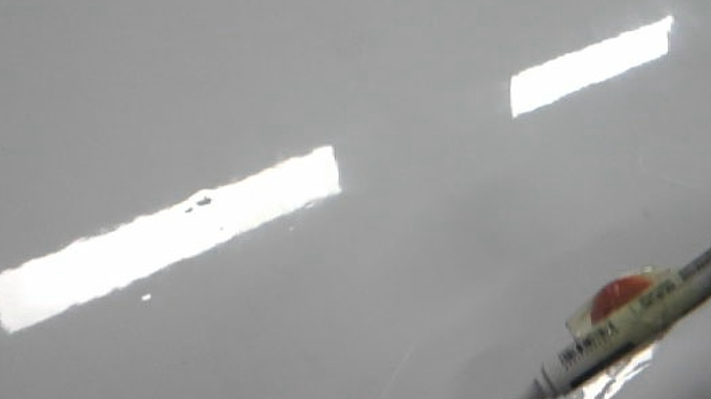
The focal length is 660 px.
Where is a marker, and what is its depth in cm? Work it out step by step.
Pixel: (640, 303)
Endpoints: (629, 277), (663, 332)
Span in the image = sqrt((663 - 629)**2 + (332 - 277)**2) = 65 px
Physical span ~ 2.4 cm
Depth = focal length * physical span / span in the image = 660 * 2.4 / 65 = 24.4 cm
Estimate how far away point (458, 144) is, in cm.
38.2
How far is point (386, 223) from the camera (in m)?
0.34
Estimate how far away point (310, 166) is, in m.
0.34
